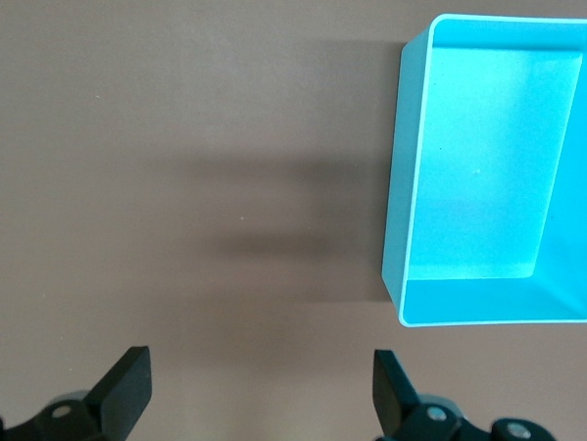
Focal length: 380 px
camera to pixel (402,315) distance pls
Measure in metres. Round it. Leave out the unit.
0.43

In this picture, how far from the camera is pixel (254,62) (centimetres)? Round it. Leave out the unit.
43

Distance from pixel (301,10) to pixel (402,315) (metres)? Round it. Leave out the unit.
0.36

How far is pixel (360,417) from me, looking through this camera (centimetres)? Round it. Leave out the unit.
59

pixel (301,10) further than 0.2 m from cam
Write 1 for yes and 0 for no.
1

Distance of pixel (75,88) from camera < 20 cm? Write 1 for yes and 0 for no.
0

